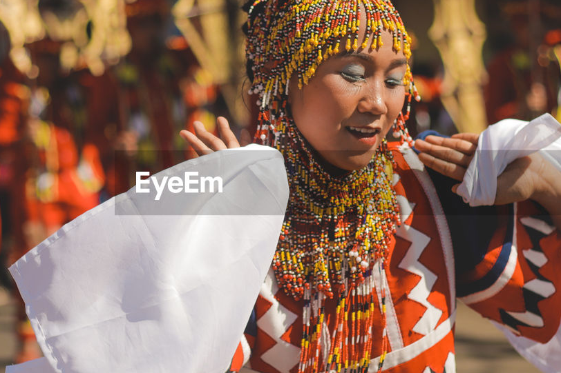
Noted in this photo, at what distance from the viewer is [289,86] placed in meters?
1.77

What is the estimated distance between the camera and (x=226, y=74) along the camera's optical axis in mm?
8065

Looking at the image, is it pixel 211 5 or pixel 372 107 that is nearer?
pixel 372 107

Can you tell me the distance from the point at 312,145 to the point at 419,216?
9.7 inches

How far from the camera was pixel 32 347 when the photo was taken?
230 inches

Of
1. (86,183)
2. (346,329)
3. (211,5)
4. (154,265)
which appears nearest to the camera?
(154,265)

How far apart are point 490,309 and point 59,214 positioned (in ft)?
16.4

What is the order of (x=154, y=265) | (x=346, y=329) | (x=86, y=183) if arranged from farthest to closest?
(x=86, y=183), (x=346, y=329), (x=154, y=265)

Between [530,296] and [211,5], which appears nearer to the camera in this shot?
[530,296]

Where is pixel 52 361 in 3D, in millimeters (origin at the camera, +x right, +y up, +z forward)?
(-329, -254, 1441)

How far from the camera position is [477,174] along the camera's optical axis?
168 cm

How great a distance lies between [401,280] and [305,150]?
29cm

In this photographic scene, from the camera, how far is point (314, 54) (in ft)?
5.56

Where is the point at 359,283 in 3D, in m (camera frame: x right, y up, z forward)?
(0.14, -0.17, 1.77)

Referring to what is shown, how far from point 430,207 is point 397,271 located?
0.14 m

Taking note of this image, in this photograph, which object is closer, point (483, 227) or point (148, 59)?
point (483, 227)

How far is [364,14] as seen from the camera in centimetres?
170

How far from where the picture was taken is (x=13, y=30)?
805 centimetres

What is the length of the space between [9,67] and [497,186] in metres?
6.10

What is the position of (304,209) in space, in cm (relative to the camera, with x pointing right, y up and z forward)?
(4, -4, 176)

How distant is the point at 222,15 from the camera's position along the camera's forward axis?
27.7 feet

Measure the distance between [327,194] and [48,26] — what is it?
14.2m

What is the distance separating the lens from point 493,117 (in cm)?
748
